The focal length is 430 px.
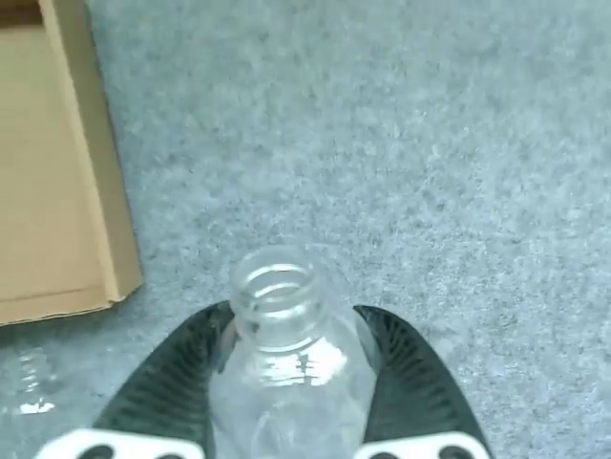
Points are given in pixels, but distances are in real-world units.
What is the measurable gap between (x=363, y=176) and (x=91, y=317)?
6.76 inches

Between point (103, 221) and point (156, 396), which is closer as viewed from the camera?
point (156, 396)

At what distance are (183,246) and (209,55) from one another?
0.103 m

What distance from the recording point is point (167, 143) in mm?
233

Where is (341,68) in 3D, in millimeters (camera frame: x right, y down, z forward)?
(13, -87, 232)

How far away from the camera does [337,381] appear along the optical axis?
0.103 metres

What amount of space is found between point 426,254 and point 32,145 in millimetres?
222

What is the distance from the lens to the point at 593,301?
259 millimetres

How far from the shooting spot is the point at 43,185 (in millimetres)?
231

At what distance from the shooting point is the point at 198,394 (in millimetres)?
89

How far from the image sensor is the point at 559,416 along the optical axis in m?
0.266

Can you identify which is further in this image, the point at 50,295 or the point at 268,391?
the point at 50,295

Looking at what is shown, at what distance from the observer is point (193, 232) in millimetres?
239

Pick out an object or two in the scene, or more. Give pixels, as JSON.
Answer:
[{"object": "clear bottle", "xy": [282, 373]}]

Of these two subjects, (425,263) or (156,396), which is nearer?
(156,396)

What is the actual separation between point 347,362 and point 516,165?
0.189m

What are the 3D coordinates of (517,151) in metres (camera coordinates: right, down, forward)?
(0.114, -0.044, 0.244)

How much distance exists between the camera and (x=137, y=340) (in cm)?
24.5
